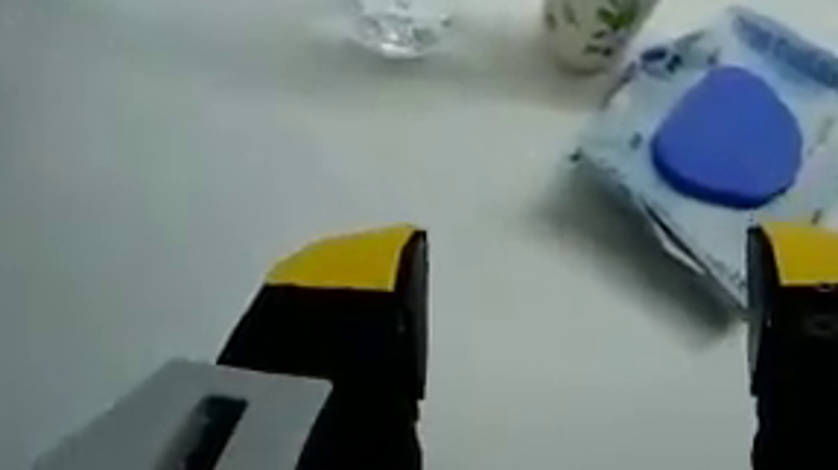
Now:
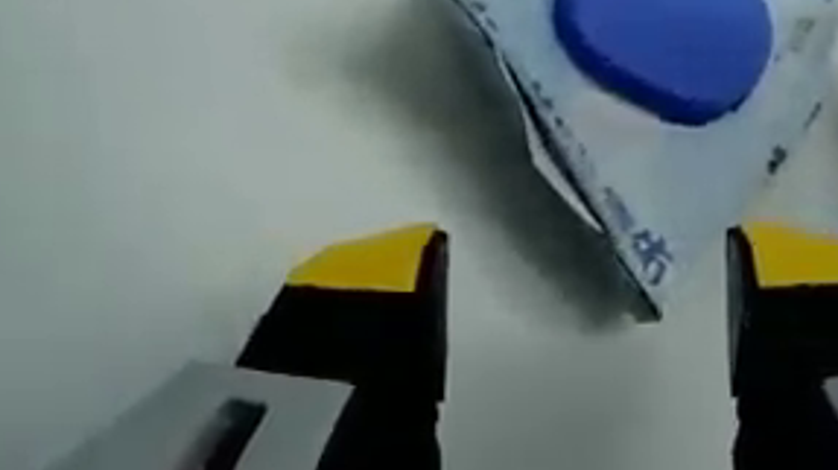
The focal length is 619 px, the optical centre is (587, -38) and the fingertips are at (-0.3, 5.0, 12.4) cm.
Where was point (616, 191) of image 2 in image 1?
[714, 255]
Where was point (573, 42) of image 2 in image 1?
[670, 175]
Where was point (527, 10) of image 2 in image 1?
[637, 163]
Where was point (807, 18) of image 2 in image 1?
[829, 117]
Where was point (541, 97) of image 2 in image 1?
[662, 211]
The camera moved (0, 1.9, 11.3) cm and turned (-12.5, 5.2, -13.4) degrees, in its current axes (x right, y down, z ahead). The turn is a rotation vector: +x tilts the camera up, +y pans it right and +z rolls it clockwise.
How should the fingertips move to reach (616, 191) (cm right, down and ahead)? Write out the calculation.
In image 1: (714, 255)
Lens distortion: too large to triangulate
Depth by eye ≈ 15.7 cm
Right of the camera ≈ 0.8 cm
Down from the camera ≈ 6.1 cm
Offset = (right, down, depth) − fingertips = (0.8, 6.1, 15.7) − (-0.3, 5.0, 12.4) = (1.1, 1.1, 3.3) cm
Would closing now pinch that exact spot? no
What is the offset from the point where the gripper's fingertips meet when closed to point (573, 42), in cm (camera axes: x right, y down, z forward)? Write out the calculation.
In image 1: (670, 175)
Lens distortion: small
With the camera's turn undone = (670, 175) rotated by (12.5, -5.2, 13.4) degrees = (577, 39)
Disparity in x = 577 − 573 = 4 px, too small to triangulate
Depth by eye ≈ 18.1 cm
Right of the camera = (x − centre x) × depth / focal length = (573 − 587) × 18.1 / 619 = -0.4 cm
Down from the camera = (y − centre y) × depth / focal length = (42 − (-38)) × 18.1 / 619 = 2.3 cm
Offset = (right, down, depth) − fingertips = (-0.4, 2.3, 18.1) − (-0.3, 5.0, 12.4) = (-0.1, -2.7, 5.7) cm
Would closing now pinch that exact spot? no
